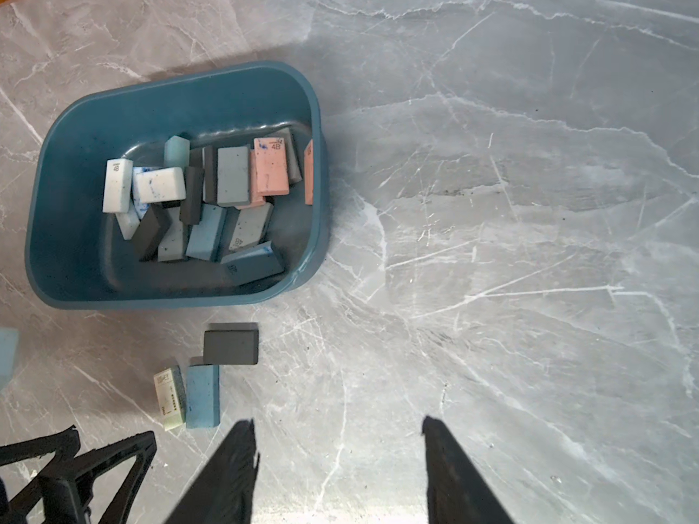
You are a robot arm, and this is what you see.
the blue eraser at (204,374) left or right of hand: left
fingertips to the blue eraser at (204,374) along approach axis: 15 cm
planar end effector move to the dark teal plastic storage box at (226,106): left: 10 cm, up: 4 cm
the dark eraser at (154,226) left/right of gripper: left
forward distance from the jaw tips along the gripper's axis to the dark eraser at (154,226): 22 cm
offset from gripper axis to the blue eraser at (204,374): left: 11 cm, down: 14 cm
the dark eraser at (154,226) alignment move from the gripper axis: left: 16 cm, down: 5 cm
